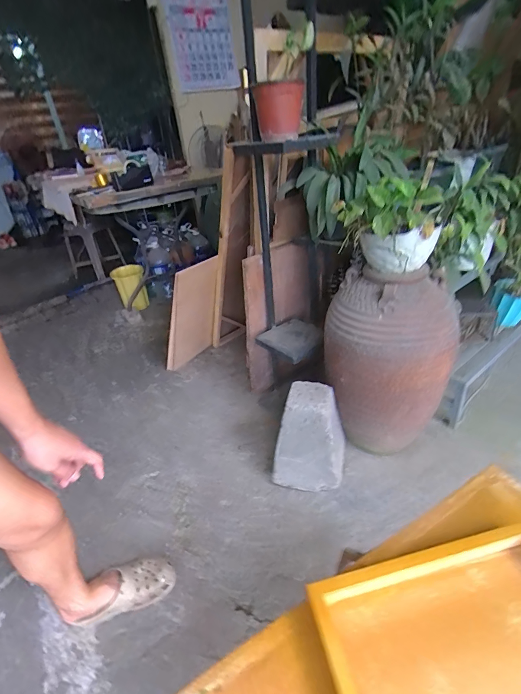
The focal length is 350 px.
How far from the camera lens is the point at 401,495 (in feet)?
3.41

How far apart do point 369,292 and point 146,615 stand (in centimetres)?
98.3

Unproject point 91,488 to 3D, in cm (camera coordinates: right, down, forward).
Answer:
(-55.4, 46.5, 114.4)

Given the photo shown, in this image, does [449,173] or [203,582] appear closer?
[203,582]

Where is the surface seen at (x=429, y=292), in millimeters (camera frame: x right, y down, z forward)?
(440, -142, 907)

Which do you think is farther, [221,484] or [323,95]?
[323,95]

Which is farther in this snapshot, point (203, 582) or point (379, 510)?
point (379, 510)

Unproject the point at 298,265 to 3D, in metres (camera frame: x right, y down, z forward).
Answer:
(0.147, -0.311, 1.336)

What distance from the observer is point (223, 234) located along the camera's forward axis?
139.7cm

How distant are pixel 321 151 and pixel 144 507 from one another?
1188 millimetres

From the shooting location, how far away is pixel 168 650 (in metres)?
0.78

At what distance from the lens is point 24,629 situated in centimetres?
84.1

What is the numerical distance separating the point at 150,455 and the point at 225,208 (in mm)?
950

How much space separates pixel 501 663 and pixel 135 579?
78.4 centimetres

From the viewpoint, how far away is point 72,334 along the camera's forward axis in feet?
6.88

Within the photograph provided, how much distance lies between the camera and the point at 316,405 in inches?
38.41

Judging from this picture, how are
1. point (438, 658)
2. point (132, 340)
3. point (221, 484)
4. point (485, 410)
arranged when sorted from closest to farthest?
point (438, 658) < point (221, 484) < point (485, 410) < point (132, 340)

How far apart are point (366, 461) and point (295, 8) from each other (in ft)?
4.26

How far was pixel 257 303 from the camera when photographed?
1.27 metres

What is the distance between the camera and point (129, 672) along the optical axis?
758 mm

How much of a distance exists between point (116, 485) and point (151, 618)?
43.0 cm

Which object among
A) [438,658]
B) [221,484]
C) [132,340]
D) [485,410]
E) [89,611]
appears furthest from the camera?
[132,340]

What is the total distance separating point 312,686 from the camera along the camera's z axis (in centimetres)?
38.0
